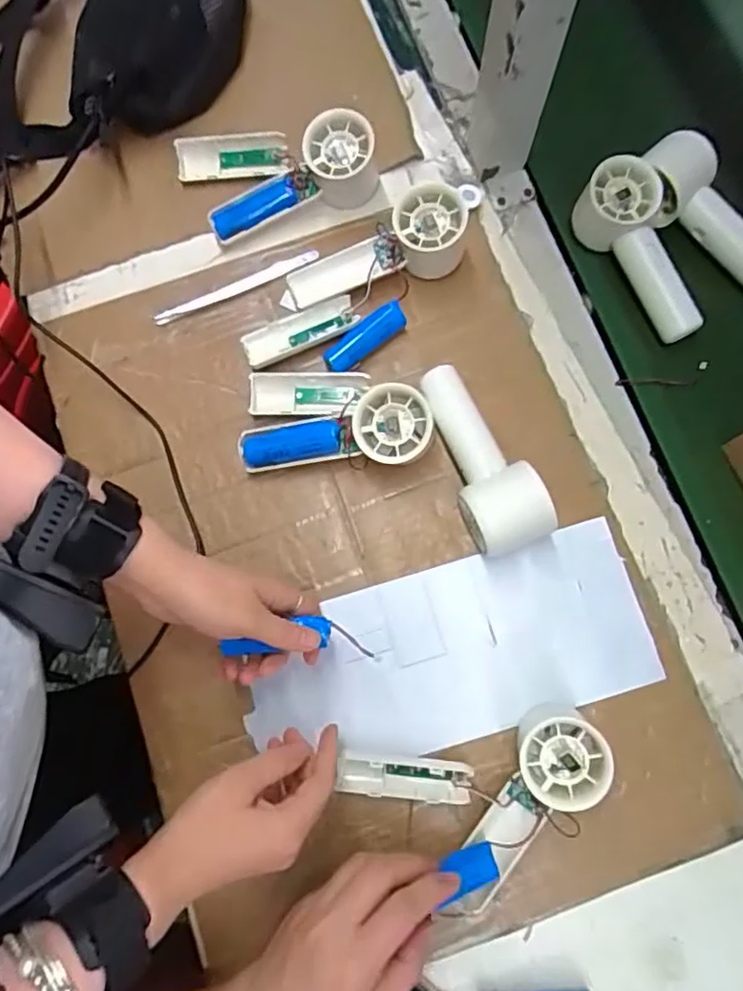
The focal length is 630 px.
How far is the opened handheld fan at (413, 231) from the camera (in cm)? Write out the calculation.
Edges: (257, 368), (445, 184)
True span ~ 21.7 cm
Apparent span = sqrt((445 - 257)**2 + (368 - 184)**2) = 263 px
Distance from the camera = focal length * true span / apparent span = 630 * 21.7 / 263 = 52.0 cm
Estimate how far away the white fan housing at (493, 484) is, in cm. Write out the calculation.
Edges: (444, 365), (522, 549)
True span ~ 15.2 cm
Apparent span = sqrt((522 - 444)**2 + (549 - 365)**2) = 200 px
Distance from the camera = focal length * true span / apparent span = 630 * 15.2 / 200 = 47.9 cm
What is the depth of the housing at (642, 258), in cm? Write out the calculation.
Edges: (610, 157), (666, 344)
True span ~ 16.0 cm
Apparent span = sqrt((666 - 610)**2 + (344 - 157)**2) = 195 px
Distance from the camera = focal length * true span / apparent span = 630 * 16.0 / 195 = 51.7 cm
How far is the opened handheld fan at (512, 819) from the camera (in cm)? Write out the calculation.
Edges: (441, 907), (613, 755)
True span ~ 15.4 cm
Apparent span = sqrt((613 - 441)**2 + (907 - 755)**2) = 230 px
Distance from the camera = focal length * true span / apparent span = 630 * 15.4 / 230 = 42.2 cm
